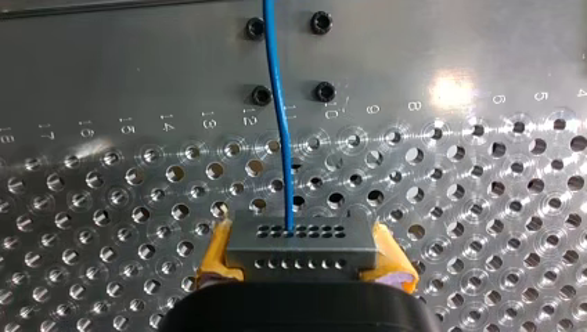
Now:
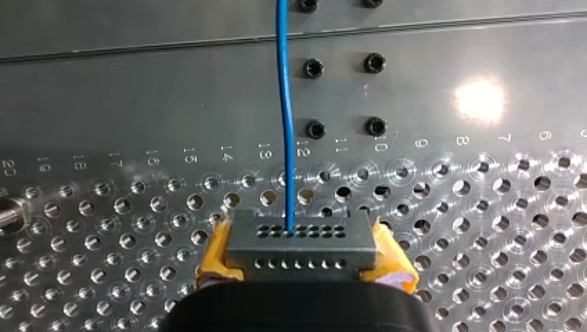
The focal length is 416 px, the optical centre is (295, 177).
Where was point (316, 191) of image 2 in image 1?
[264, 162]
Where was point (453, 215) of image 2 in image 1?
[407, 184]
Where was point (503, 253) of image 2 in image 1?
[459, 224]
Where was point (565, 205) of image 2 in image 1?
[521, 172]
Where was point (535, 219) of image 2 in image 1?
[492, 187]
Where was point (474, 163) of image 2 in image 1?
[426, 130]
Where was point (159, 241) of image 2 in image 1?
[99, 219]
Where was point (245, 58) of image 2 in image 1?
[183, 19]
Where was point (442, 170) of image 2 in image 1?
[395, 138]
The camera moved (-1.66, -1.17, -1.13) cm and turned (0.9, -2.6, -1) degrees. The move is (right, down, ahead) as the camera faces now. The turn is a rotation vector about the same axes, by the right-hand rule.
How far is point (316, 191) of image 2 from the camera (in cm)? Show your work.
Match in image 1: (264, 162)
Lens distortion: small
Corrected for the turn = (264, 162) rotated by (-0.9, 2.6, 1) degrees = (283, 168)
Parallax in x = 283 - 316 = -33 px
Pixels from centre = 283 - 295 = -12 px
Depth = (focal length * move right - pixels from centre * move ahead) / parallax = (416 * (-1.66) - (-12) * (-1.13)) / (-33) = (-690.56 - 13.56) / (-33) = -704.12 / (-33) = 21.3 cm
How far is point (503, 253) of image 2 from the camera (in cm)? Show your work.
Match in image 1: (459, 224)
Lens distortion: small
Corrected for the turn = (459, 224) rotated by (-0.9, 2.6, 1) degrees = (481, 235)
Parallax in x = 481 - 503 = -22 px
Pixels from centre = 481 - 295 = 186 px
Depth = (focal length * move right - pixels from centre * move ahead) / parallax = (416 * (-1.66) - 186 * (-1.13)) / (-22) = (-690.56 - (-210.18)) / (-22) = -480.38 / (-22) = 21.8 cm
